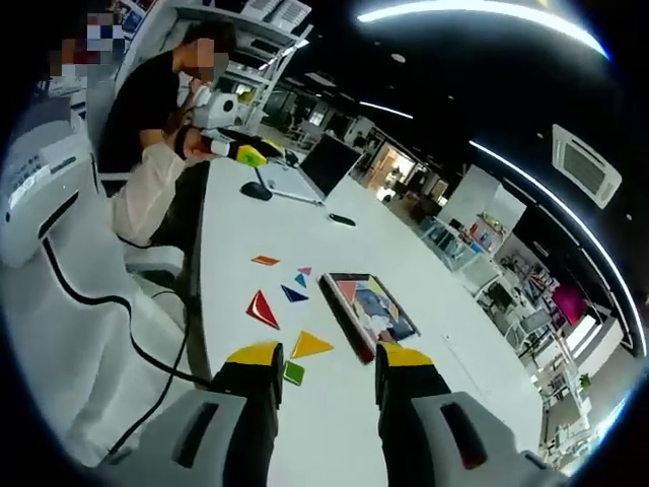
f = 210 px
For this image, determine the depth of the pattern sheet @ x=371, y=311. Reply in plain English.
42.9 centimetres.
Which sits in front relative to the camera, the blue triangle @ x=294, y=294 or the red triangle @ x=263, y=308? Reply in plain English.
Going with the red triangle.
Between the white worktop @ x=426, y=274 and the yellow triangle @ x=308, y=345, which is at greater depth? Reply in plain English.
The white worktop sits farther back.
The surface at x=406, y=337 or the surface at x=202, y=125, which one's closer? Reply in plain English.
The surface at x=202, y=125 is closer to the camera.
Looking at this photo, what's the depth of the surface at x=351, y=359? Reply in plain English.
Approximately 33.3 centimetres.
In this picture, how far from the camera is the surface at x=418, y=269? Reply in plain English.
Close to 83.6 centimetres.
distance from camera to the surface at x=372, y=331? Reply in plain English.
Depth: 38.2 centimetres.
